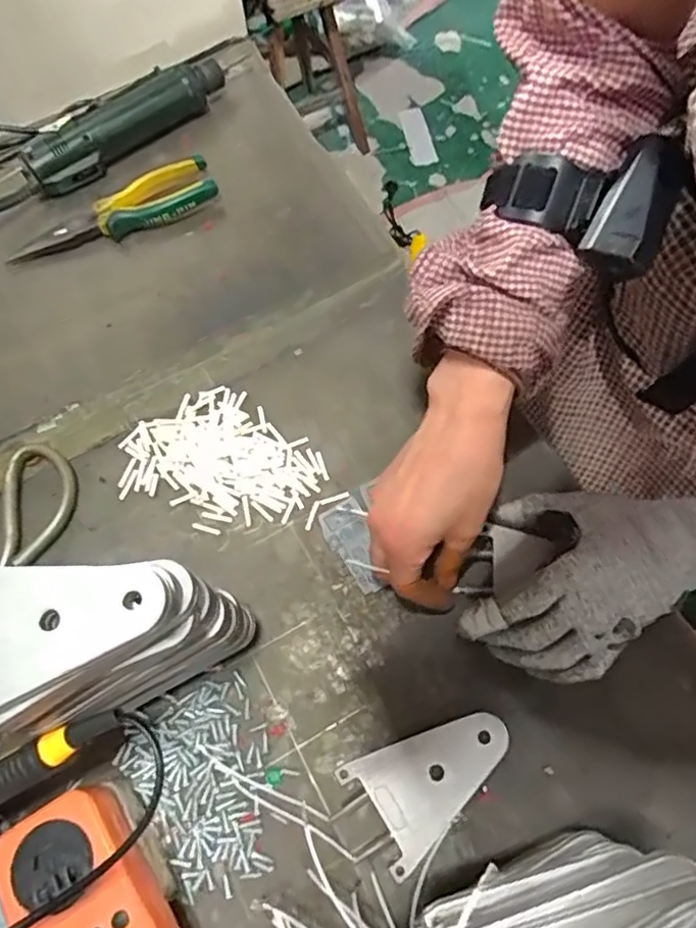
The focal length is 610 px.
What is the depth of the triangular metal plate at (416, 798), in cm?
38.0
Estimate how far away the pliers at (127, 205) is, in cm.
56.3
